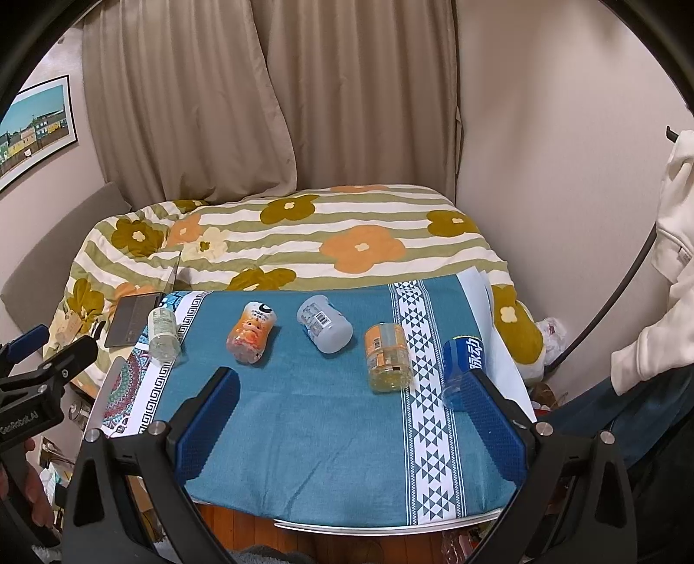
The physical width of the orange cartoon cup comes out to 55 mm.
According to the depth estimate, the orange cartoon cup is 370 mm from the camera.
